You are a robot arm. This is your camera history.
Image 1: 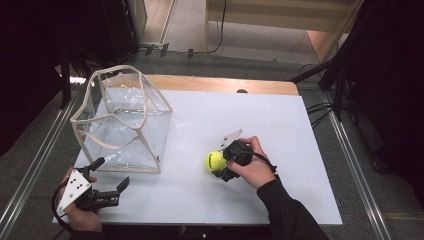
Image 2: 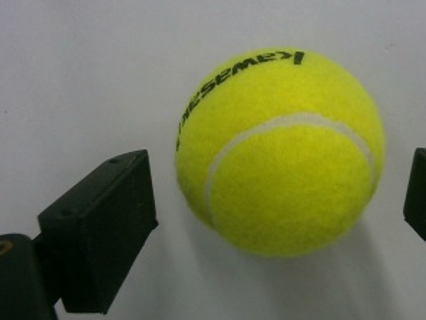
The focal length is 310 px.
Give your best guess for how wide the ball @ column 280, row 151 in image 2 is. 2.3 in
